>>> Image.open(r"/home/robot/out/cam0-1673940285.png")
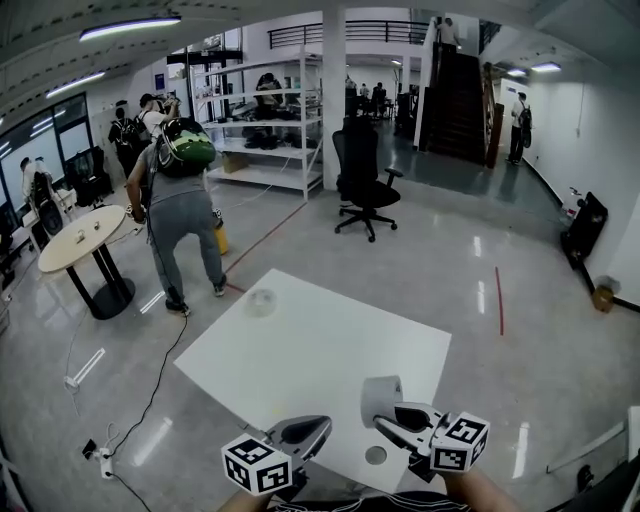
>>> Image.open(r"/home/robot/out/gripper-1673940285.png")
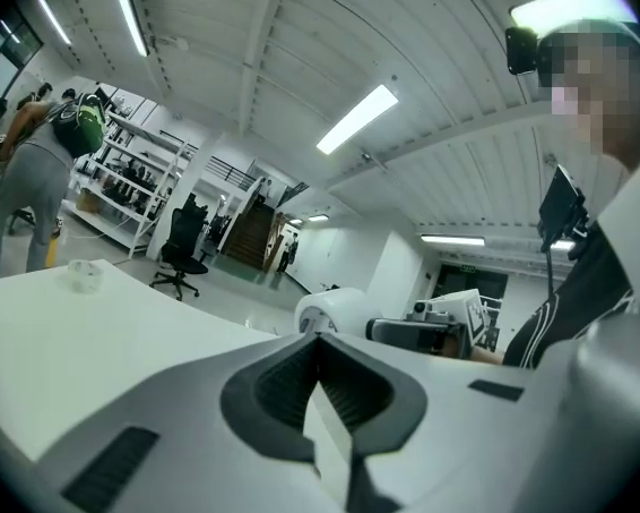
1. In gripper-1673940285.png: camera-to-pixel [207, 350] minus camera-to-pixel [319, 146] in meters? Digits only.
-1.35
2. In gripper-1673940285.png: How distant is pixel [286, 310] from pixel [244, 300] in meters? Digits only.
0.81
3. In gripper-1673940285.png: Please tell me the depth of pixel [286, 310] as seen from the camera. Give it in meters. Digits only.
3.07
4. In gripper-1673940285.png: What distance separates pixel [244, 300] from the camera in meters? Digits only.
2.62
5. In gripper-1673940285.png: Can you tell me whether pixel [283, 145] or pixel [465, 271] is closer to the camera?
pixel [283, 145]
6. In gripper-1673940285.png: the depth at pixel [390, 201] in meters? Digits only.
2.80
